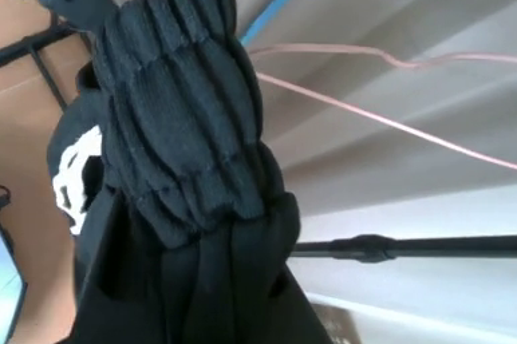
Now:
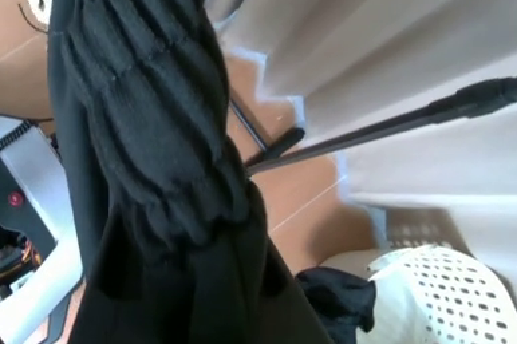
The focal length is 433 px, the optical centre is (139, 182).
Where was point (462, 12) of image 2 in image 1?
[367, 153]
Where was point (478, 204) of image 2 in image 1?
[374, 312]
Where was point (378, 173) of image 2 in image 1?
[294, 268]
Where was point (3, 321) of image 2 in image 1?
out of view
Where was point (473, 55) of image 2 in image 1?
[373, 192]
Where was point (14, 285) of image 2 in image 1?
out of view
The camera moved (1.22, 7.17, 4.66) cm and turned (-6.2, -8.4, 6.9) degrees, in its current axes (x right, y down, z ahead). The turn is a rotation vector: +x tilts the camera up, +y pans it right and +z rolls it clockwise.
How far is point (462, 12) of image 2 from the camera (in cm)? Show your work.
Match in image 1: (367, 153)
Lens distortion: too large to triangulate
Estimated depth ~ 65.1 cm
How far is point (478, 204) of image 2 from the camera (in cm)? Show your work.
Match in image 1: (374, 312)
Lens distortion: too large to triangulate
Estimated depth ~ 80.9 cm
